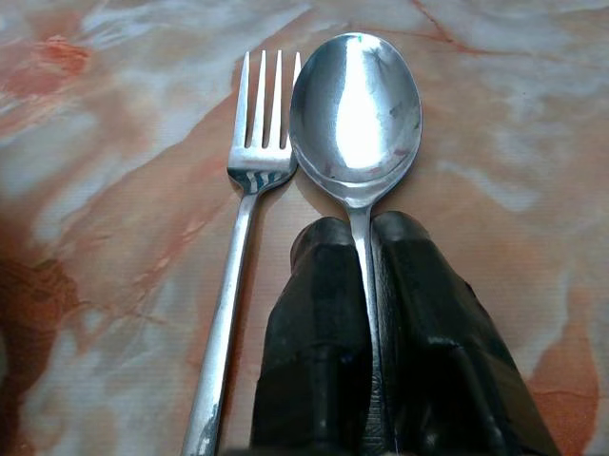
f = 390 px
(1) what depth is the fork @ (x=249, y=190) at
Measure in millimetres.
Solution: ~122 millimetres
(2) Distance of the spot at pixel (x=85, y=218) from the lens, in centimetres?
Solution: ~12.3 centimetres
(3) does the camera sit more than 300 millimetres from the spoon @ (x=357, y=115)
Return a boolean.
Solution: False
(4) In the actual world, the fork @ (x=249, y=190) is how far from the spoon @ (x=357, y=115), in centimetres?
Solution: ~4.1 centimetres
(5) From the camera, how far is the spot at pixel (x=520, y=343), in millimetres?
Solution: ~97 millimetres
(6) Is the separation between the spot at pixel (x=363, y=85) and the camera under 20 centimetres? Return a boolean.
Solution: True
